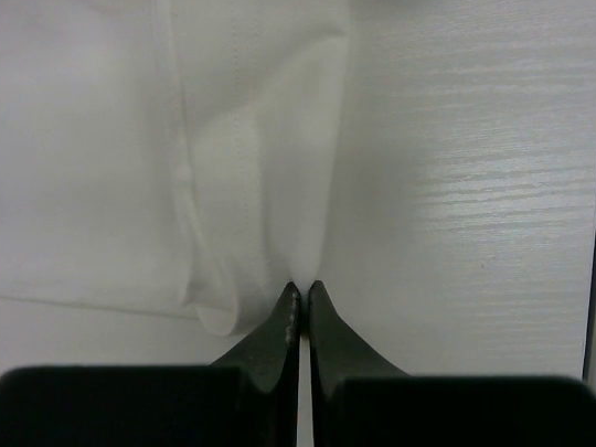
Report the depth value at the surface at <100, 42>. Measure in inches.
Around 5.9 in.

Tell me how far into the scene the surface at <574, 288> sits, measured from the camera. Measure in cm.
Maybe 14.6 cm.

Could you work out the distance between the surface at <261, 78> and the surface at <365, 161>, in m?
approx 0.044 m

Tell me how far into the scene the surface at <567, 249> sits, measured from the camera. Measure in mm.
About 142 mm from the camera.

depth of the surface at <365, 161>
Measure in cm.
That's 14.6 cm.

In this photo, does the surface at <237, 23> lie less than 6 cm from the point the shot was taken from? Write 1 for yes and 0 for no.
0

